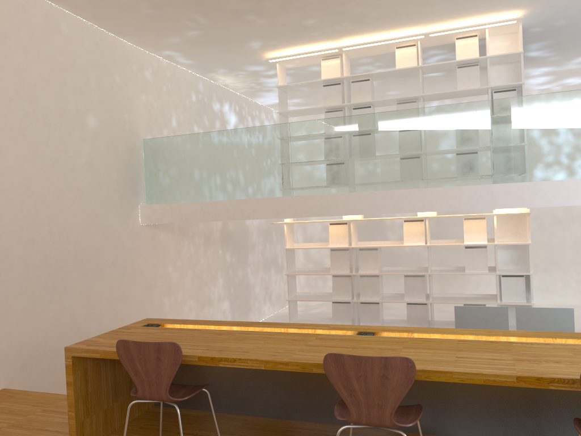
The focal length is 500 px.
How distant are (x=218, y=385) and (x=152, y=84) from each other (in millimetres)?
4065

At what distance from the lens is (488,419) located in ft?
9.01

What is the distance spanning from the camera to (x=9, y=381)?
409cm

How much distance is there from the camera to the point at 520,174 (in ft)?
14.7

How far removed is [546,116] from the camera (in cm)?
440

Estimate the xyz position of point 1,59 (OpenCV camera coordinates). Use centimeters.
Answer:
(-238, -130, 415)

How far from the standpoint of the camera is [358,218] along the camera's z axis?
6155mm

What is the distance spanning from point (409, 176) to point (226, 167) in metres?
1.96

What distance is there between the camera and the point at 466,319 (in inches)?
182

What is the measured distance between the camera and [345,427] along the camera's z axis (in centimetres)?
217

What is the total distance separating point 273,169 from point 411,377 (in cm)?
352

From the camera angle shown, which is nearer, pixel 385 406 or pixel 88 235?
pixel 385 406

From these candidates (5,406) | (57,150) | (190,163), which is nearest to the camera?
(5,406)

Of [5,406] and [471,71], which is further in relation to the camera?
[471,71]

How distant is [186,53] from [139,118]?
3.42ft

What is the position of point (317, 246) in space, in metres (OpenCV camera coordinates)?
(0.35, 0.36, 6.49)

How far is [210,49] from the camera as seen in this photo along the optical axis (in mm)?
6067

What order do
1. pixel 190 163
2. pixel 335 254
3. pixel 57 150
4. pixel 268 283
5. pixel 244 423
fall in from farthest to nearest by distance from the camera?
1. pixel 268 283
2. pixel 335 254
3. pixel 190 163
4. pixel 57 150
5. pixel 244 423

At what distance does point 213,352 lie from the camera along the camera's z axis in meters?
2.56

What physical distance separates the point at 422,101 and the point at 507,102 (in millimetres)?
1489

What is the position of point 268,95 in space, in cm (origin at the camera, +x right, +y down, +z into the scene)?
(-38, -209, 855)

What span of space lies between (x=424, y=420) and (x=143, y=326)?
1836 millimetres
